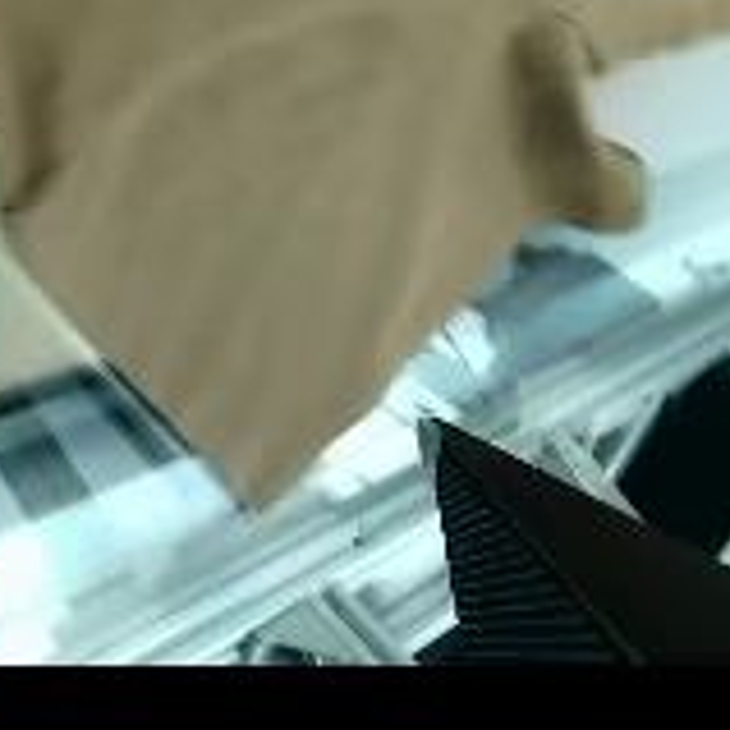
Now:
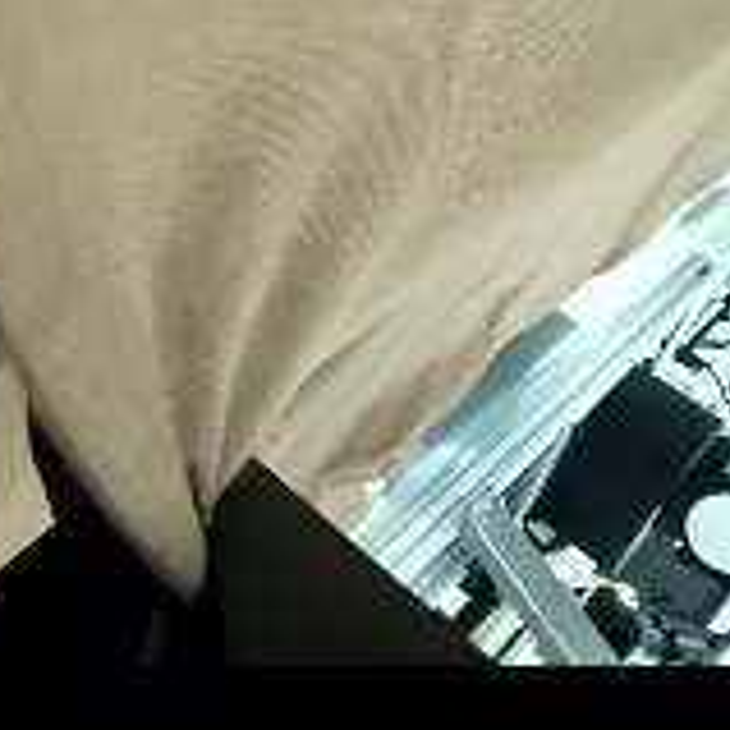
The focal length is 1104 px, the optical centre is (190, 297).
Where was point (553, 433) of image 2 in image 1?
[642, 393]
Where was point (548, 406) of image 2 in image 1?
[639, 361]
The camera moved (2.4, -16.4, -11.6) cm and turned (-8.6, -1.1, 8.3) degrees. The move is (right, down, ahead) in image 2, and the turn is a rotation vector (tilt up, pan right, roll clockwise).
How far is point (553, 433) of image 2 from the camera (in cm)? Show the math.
Match in image 1: (642, 393)
Lens distortion: small
Without the rotation = (642, 393) rotated by (8.6, 1.1, -8.3) degrees = (665, 159)
Disparity in y = 159 - 433 = -274 px
Pixels from centre = 159 - 297 = -138 px
Depth = (focal length · move down - pixels from centre · move ahead) / disparity = (1104 · (-16.4) - (-138) · (-11.6)) / (-274) = (-18105.6 - 1600.8) / (-274) = -19706.4 / (-274) = 71.9 cm
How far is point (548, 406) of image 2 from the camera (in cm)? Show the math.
Match in image 1: (639, 361)
Lens distortion: small
Without the rotation = (639, 361) rotated by (8.6, 1.1, -8.3) degrees = (660, 127)
Disparity in y = 127 - 406 = -279 px
Pixels from centre = 127 - 297 = -170 px
Depth = (focal length · move down - pixels from centre · move ahead) / disparity = (1104 · (-16.4) - (-170) · (-11.6)) / (-279) = (-18105.6 - 1972) / (-279) = -20077.6 / (-279) = 72.0 cm
